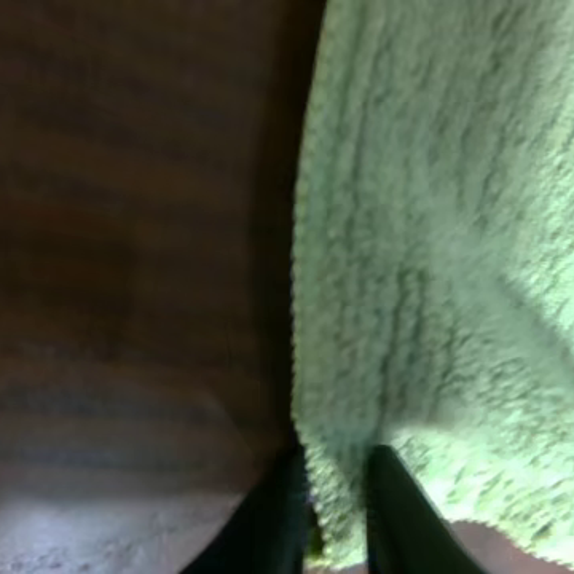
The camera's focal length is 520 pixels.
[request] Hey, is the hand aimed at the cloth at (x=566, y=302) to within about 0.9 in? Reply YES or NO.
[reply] NO
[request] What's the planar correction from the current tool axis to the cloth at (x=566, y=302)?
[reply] 4.9 cm to the right; 2.3 cm up
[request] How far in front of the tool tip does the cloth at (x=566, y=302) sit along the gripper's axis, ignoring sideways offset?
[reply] 2.3 cm
